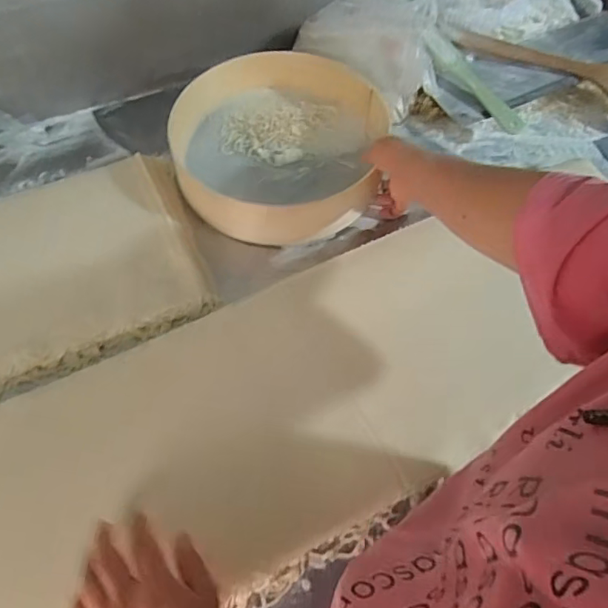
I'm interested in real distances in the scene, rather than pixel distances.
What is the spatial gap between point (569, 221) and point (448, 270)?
0.221 m

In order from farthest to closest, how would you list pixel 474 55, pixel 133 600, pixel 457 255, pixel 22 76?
1. pixel 474 55
2. pixel 22 76
3. pixel 457 255
4. pixel 133 600

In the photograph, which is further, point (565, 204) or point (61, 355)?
point (61, 355)

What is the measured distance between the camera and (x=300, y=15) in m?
0.804

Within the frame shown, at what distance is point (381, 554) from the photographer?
1.317ft

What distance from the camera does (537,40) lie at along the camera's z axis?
817 millimetres

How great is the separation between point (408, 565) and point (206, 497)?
0.196 meters

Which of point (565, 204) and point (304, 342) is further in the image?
point (304, 342)

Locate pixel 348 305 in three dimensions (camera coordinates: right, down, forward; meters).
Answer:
(0.047, -0.001, 0.605)

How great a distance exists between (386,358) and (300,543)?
0.203m

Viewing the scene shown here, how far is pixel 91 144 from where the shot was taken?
0.735m

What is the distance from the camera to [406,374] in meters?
0.587

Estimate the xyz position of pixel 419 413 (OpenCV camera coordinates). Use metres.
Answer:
(0.113, 0.107, 0.563)

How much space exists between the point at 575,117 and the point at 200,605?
2.646 feet

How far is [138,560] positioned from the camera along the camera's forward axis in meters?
0.432

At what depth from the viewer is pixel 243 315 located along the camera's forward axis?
58.9 cm

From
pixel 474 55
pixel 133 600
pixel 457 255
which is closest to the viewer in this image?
pixel 133 600

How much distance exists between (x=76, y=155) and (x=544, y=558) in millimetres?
721

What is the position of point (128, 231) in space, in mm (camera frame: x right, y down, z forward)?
(-221, -93, 643)

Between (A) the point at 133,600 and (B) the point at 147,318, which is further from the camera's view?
(B) the point at 147,318

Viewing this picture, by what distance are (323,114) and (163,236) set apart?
0.306 m

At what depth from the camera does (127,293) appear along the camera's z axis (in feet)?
1.989

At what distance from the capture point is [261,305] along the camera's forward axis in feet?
1.944
